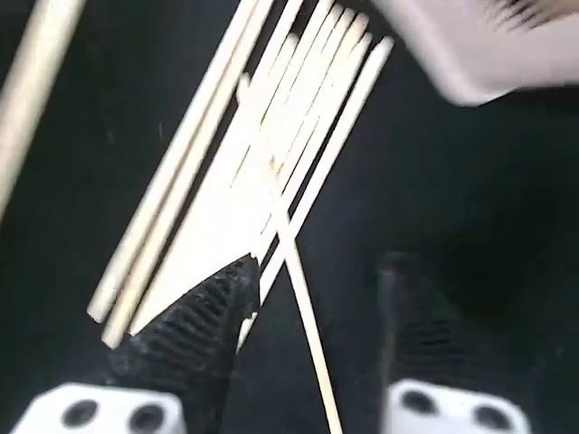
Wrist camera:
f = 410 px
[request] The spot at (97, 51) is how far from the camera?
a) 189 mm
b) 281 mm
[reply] a) 189 mm
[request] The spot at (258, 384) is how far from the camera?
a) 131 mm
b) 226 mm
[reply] b) 226 mm
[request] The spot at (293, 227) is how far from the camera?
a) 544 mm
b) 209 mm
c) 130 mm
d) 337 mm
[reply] b) 209 mm
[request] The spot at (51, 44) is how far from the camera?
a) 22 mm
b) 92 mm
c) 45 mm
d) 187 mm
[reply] d) 187 mm
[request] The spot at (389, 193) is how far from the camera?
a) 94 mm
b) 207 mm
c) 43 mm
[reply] b) 207 mm
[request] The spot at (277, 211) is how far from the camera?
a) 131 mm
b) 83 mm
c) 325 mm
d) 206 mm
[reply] d) 206 mm
